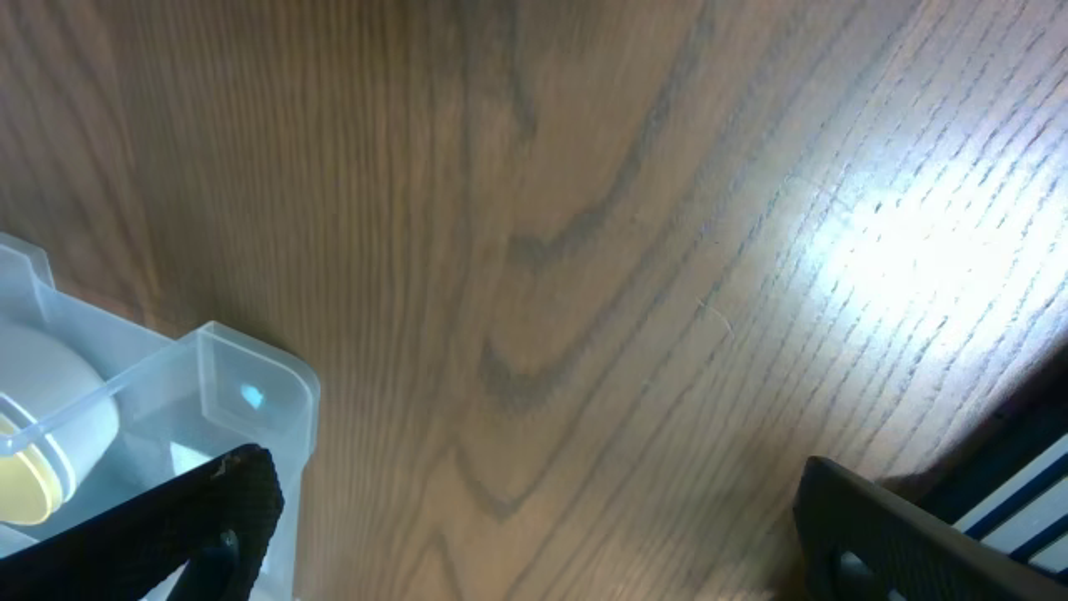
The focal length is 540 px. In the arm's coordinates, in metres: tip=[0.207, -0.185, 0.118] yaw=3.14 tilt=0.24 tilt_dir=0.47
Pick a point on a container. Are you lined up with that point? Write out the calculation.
Container: at (209, 391)
Spot straight below the gripper: (604, 217)
Offset right in the image ≈ -0.221 m
Offset up in the image ≈ -0.129 m
Image right, in the arm's axes = (cos(yaw), sin(yaw)) = (cos(3.14), sin(3.14)) = (-1.000, 0.002)
Image up, in the arm's axes = (-sin(yaw), cos(yaw)) = (-0.002, -1.000)
Move = offset right × image right + offset up × image up = -0.221 × (-1.000, 0.002) + (-0.129) × (-0.002, -1.000) = (0.221, 0.129) m
Target = tip + move = (0.207, -0.185) + (0.221, 0.129) = (0.428, -0.056) m
Distance to move = √(0.221² + 0.129²) = 0.256 m
Lined up (within 0.02 m)? 0.256 ≥ 0.02, so no
